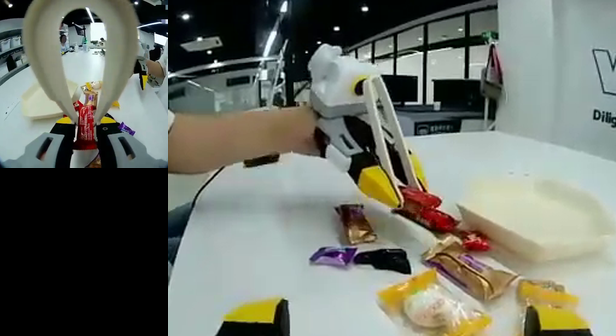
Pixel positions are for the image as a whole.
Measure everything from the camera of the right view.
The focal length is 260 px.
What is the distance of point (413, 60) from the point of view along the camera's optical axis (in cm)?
426.4

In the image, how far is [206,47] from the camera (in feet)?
11.514

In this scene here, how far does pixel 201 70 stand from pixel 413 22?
4.218 meters

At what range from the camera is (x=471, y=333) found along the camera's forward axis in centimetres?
13.3

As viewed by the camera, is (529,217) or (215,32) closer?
(529,217)

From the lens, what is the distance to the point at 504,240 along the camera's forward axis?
226mm

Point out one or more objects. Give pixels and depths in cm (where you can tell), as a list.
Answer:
- pale round cake (444, 334): 13.7 cm
- small red packet (474, 242): 23.2 cm
- purple wrapped sweet (330, 255): 22.5 cm
- brown wrapped sweet (354, 223): 27.3 cm
- black wrapped sweet (386, 259): 21.8 cm
- red-wrapped snack bar (424, 213)

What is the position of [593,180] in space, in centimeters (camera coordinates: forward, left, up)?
(45.6, -46.7, -1.7)

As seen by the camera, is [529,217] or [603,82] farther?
[603,82]

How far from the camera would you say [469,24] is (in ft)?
10.612

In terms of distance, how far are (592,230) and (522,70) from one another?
8.230 feet

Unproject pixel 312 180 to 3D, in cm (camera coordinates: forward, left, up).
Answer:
(45.8, 14.8, -2.2)

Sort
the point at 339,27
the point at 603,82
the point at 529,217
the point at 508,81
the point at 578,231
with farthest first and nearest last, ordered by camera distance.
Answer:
the point at 339,27
the point at 508,81
the point at 603,82
the point at 529,217
the point at 578,231

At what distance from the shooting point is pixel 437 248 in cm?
23.4

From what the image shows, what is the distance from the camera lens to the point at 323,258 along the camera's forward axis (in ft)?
0.731

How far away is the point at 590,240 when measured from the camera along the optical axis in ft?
0.618

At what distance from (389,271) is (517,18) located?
2860 mm

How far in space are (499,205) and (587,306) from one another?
0.640 feet
